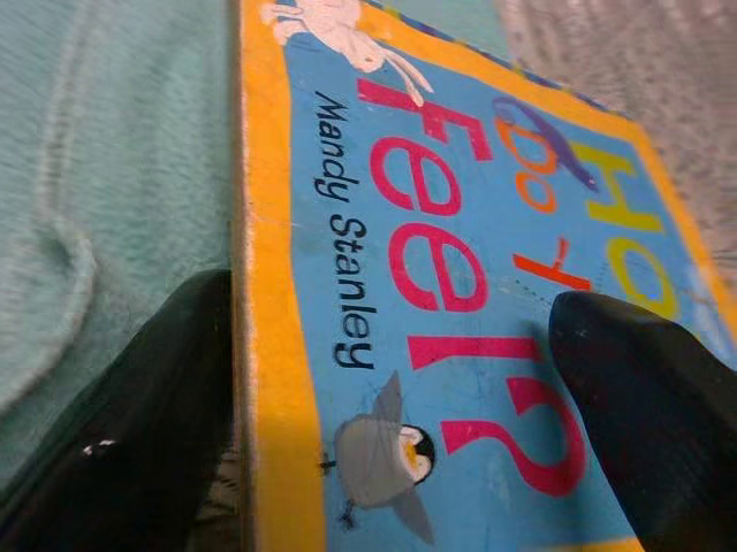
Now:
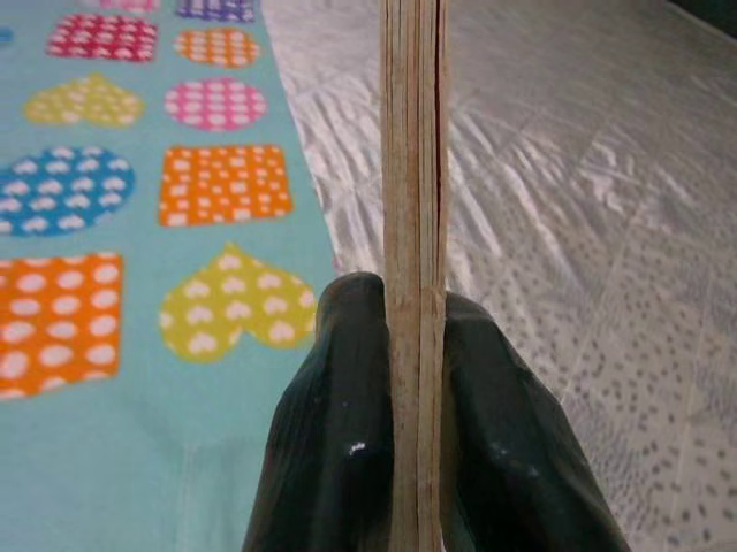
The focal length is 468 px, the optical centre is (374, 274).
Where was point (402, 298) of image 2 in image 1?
moved
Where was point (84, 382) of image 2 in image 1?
out of view
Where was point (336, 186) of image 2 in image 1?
out of view
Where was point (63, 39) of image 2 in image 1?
out of view
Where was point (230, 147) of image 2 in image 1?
out of view
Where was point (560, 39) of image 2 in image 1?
out of view
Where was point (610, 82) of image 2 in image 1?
out of view
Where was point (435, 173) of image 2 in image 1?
moved
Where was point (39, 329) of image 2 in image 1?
out of view
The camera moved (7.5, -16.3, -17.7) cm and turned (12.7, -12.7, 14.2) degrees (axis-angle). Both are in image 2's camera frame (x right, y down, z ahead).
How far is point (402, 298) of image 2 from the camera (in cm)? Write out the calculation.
In image 1: it moved, so can't triangulate
Estimated depth ≈ 7.3 cm
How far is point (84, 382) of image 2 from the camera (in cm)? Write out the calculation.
In image 1: out of view, so can't triangulate
Estimated depth ≈ 32.5 cm
